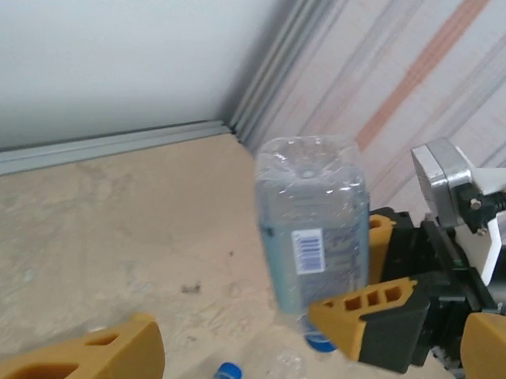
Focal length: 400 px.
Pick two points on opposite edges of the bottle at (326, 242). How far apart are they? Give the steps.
Real span ≈ 5.6 cm
Endpoints: (264, 247), (367, 240)
Apparent span = √((367 − 264)² + (247 − 240)²) = 103 px
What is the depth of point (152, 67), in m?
0.70
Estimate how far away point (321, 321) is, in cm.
23.9
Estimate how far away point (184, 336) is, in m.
0.51
